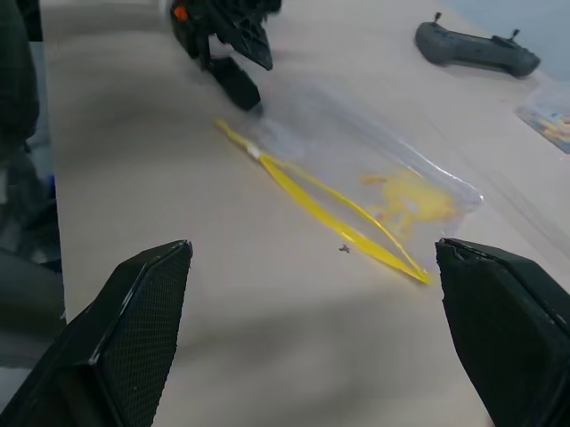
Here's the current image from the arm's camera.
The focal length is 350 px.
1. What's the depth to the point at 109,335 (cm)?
That's 5.8 centimetres.
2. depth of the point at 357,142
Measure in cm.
That's 34.4 centimetres.
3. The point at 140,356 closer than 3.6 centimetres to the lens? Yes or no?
No.
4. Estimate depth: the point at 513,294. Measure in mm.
Around 66 millimetres.
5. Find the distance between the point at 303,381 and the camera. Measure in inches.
I'd say 7.4 inches.
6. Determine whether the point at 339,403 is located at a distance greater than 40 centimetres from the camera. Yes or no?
No.
